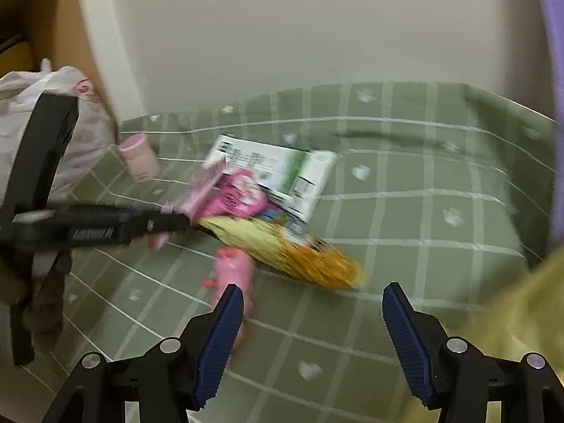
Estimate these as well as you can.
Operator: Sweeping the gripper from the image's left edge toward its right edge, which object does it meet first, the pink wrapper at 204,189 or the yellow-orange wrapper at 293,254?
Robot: The pink wrapper.
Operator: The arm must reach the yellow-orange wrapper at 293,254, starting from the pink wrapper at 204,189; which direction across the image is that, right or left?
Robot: Right.
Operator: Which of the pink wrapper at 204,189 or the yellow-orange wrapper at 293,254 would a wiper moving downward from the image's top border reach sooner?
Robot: The pink wrapper.
